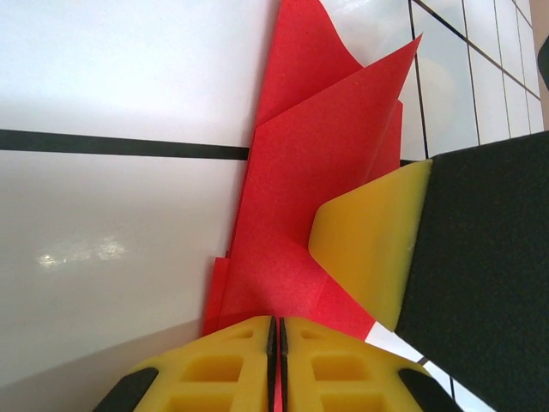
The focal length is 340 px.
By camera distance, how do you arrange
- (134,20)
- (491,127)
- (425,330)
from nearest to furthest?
(425,330) < (134,20) < (491,127)

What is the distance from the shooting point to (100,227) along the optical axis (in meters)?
0.074

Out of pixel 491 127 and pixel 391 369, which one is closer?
pixel 391 369

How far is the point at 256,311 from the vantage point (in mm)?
97

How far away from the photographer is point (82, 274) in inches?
2.78

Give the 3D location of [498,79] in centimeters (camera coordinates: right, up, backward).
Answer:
(21.5, 12.2, -31.9)

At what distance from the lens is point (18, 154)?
0.213 ft

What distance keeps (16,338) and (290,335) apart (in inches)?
2.12

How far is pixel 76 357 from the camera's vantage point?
69mm

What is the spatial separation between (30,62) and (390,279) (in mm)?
86

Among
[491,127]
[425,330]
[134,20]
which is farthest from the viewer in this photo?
[491,127]

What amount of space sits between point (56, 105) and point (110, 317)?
0.046m

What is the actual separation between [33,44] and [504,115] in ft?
1.234

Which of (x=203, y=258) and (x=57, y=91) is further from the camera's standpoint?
(x=203, y=258)

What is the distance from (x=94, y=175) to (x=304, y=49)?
0.275 feet

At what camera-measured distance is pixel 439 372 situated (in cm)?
17.9

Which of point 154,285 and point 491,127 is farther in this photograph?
point 491,127

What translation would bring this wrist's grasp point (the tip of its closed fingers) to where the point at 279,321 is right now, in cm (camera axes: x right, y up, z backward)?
(0.0, 0.0, -0.8)

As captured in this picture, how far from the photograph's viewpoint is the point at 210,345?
73 mm

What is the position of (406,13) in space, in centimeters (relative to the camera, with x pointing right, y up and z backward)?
(7.5, 11.0, -19.0)

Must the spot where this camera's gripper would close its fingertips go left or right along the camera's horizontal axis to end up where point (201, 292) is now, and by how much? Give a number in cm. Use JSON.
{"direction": "left", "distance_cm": 2.0}

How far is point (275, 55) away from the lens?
11.2 cm

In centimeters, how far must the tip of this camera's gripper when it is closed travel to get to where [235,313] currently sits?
1.3

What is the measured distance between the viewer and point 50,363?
66 millimetres

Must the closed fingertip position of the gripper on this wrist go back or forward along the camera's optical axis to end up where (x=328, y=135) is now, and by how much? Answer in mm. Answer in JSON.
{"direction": "forward", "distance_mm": 24}

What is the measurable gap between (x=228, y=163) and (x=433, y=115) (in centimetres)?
15.8

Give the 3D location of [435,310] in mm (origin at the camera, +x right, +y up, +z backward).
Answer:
(30, -19, -61)
